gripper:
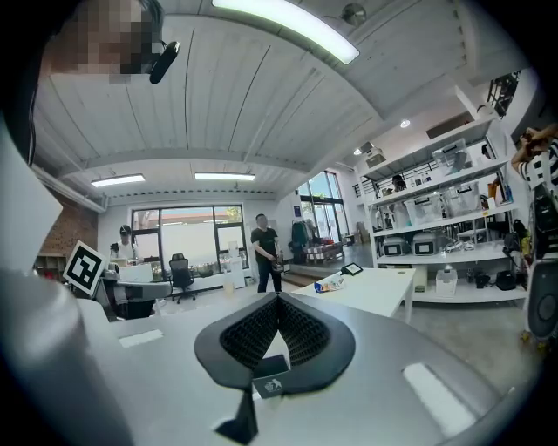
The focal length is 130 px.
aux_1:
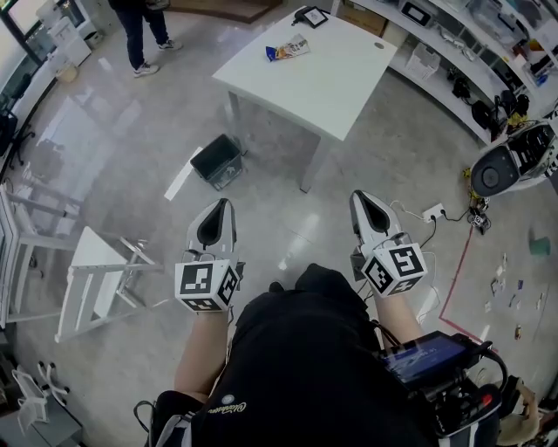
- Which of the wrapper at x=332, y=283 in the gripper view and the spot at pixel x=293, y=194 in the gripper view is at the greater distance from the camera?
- The spot at pixel x=293, y=194 in the gripper view
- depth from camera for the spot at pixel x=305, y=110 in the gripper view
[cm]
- Approx. 154cm
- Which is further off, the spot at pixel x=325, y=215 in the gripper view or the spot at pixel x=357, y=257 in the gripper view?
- The spot at pixel x=325, y=215 in the gripper view
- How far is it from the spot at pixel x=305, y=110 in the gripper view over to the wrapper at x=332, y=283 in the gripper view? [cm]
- Approx. 219cm
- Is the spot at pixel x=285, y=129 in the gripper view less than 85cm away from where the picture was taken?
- No
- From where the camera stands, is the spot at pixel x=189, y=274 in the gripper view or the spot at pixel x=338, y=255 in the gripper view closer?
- The spot at pixel x=189, y=274 in the gripper view
